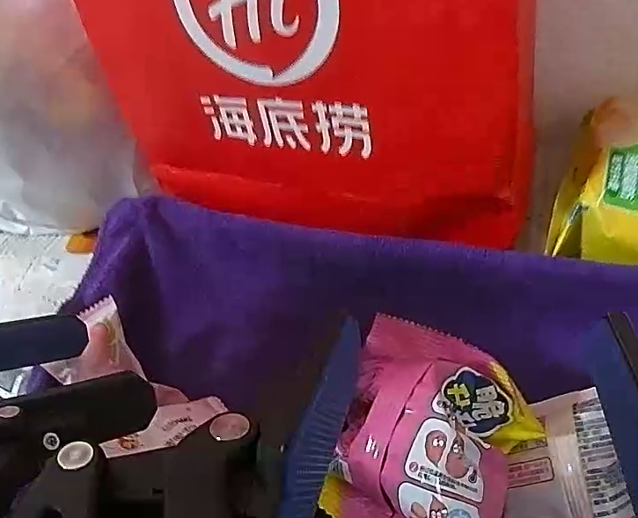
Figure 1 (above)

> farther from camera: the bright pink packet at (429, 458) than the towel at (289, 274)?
No.
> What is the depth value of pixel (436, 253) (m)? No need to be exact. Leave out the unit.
0.25
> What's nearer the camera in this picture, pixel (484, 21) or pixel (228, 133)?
pixel (484, 21)
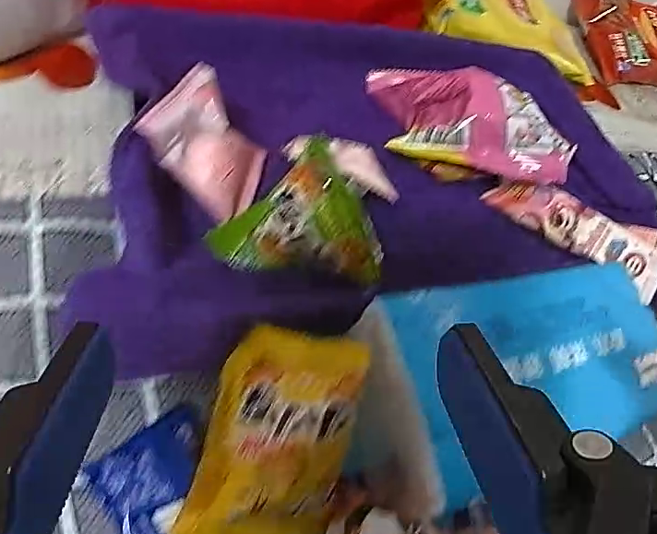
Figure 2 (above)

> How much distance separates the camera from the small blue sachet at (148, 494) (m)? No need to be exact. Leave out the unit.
0.19
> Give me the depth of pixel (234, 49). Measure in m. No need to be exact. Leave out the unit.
0.34
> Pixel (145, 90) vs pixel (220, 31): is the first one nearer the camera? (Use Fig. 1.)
No.
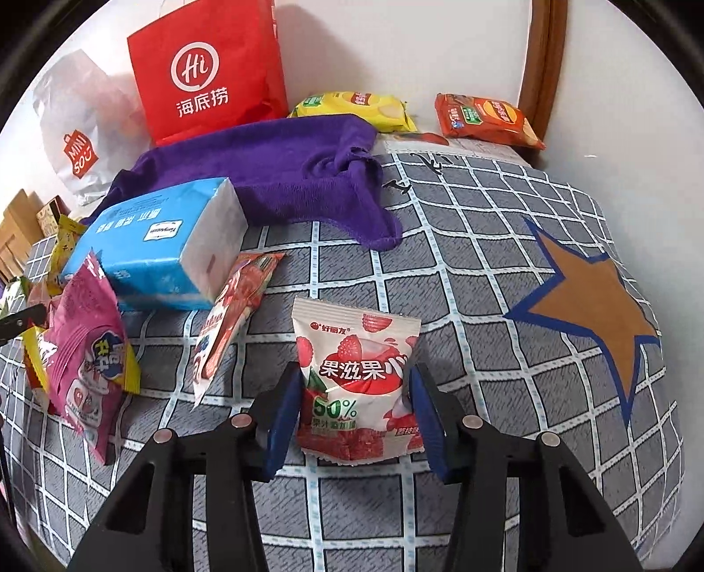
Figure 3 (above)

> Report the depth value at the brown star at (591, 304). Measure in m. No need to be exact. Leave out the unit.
0.15
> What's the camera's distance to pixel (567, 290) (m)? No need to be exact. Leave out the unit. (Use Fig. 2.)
0.25
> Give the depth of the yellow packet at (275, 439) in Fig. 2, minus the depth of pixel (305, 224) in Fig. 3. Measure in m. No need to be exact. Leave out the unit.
-0.04
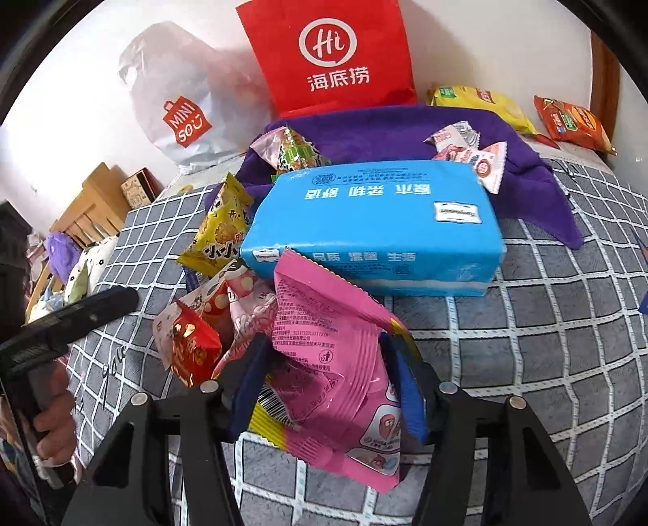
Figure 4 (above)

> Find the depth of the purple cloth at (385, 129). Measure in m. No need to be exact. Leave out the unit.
0.31
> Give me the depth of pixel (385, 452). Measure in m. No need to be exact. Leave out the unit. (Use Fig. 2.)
0.22
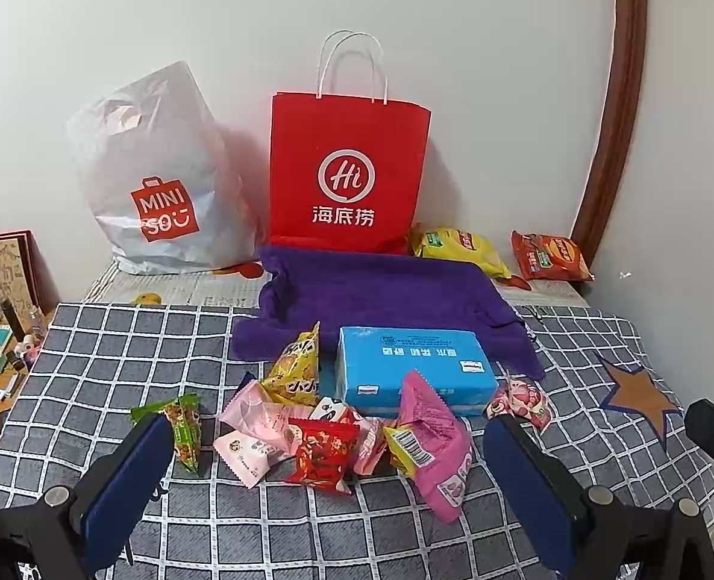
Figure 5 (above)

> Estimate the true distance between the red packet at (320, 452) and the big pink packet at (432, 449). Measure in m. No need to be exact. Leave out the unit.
0.09
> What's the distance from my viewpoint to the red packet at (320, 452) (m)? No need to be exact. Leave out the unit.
0.27
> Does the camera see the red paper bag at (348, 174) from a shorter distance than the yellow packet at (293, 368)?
No.
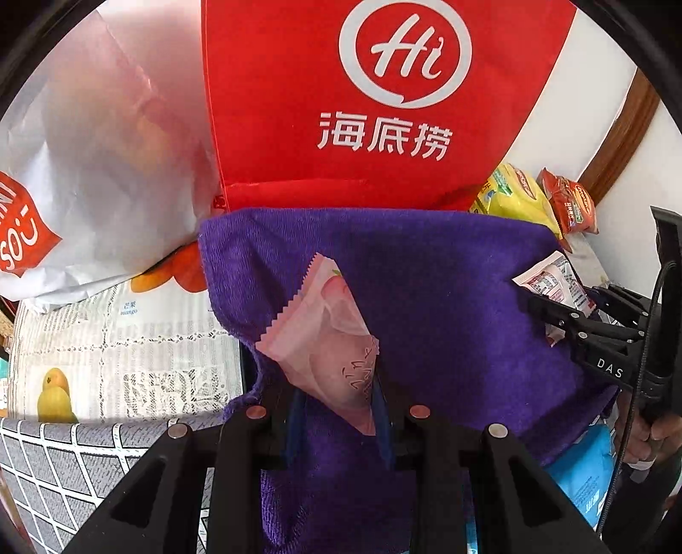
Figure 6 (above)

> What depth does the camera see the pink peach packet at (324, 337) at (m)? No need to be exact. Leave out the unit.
0.10
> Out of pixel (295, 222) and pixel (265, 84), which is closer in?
pixel (265, 84)
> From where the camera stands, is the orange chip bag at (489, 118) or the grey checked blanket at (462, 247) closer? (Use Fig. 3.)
grey checked blanket
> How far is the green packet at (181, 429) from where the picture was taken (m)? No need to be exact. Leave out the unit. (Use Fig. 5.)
0.27
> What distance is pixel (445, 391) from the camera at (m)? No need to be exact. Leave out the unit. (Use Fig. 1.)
0.17
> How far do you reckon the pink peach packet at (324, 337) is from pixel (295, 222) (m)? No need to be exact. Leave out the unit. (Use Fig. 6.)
0.10
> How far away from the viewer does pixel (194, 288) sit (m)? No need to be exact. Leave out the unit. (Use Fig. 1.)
0.31
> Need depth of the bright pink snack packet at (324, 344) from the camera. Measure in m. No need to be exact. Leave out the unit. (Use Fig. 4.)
0.10
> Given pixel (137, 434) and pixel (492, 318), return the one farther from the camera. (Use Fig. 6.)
pixel (492, 318)
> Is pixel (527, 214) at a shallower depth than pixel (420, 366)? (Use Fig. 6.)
No.
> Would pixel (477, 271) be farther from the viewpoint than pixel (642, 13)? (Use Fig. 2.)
No.
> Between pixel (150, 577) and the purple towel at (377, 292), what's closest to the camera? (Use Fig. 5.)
pixel (150, 577)
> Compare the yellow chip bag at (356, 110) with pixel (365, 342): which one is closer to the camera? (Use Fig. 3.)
pixel (365, 342)
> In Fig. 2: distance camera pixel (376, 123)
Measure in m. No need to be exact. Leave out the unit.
0.36
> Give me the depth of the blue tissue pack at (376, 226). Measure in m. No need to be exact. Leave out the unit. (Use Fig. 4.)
0.13
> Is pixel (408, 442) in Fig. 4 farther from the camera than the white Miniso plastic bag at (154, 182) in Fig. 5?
No.
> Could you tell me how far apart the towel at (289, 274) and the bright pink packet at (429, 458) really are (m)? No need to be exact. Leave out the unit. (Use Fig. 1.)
0.15
